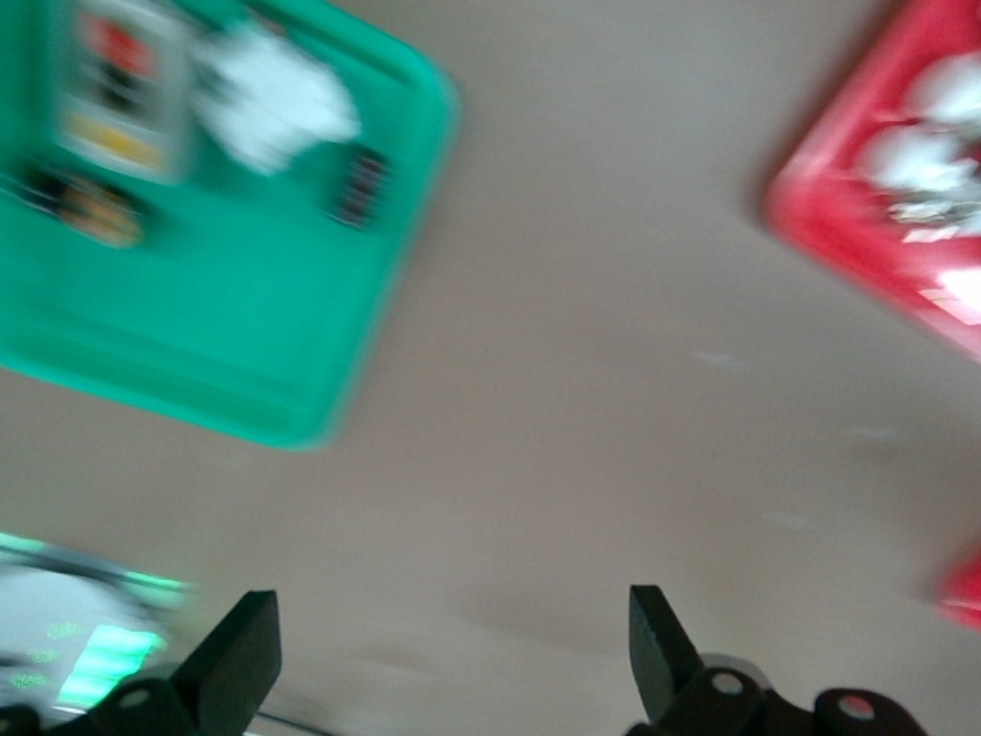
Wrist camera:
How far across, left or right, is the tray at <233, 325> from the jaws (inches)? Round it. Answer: From here, 8 in left.
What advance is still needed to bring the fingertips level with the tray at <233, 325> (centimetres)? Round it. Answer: 32 cm.
